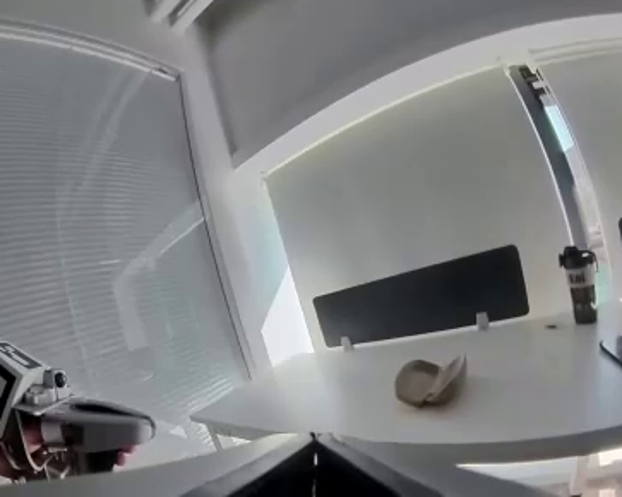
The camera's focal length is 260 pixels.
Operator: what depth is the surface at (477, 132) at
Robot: Depth: 92.0 centimeters.
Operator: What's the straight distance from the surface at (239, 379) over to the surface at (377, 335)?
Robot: 59.3 centimeters or so.
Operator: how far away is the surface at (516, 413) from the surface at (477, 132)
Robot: roughly 101.9 centimeters
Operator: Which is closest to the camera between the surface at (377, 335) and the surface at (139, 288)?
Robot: It's the surface at (139, 288).
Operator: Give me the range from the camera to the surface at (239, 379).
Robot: Its depth is about 93.8 centimeters.
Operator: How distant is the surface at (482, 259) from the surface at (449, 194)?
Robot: approx 34.0 centimeters
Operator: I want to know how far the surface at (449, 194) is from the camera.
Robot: Depth: 97.4 centimeters.
